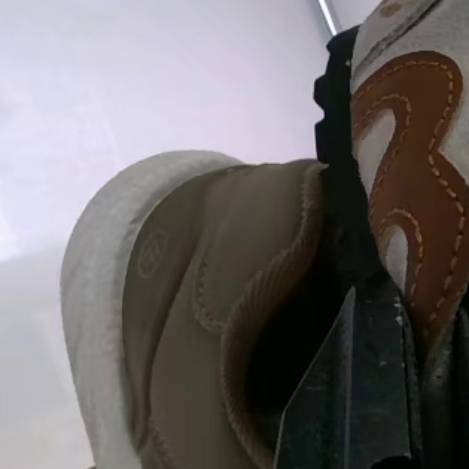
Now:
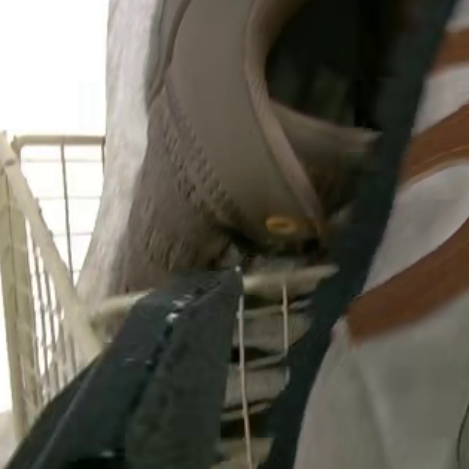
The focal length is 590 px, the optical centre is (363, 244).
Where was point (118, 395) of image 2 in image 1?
on the gripper
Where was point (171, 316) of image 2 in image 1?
on the gripper
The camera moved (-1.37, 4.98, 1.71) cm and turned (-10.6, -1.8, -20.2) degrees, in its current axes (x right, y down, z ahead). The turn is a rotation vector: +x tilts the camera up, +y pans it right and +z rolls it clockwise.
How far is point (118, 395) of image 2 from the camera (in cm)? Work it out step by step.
Same point in image 1: it moves with the camera, so can't triangulate
Depth by eye ≈ 6.4 cm
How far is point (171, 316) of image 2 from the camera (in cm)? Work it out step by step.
Same point in image 1: it moves with the camera, so can't triangulate
Depth by eye ≈ 7.6 cm
